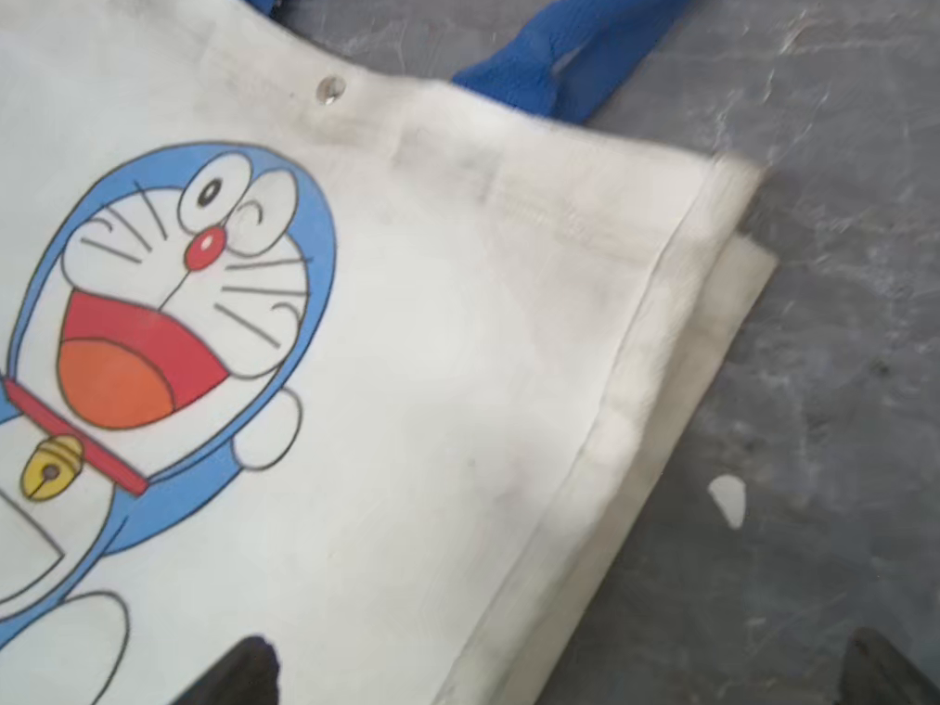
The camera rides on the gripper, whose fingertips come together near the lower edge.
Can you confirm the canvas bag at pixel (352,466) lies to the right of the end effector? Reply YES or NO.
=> NO
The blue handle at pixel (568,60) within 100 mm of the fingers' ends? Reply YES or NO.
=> NO
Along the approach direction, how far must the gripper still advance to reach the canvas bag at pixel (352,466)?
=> 3 in
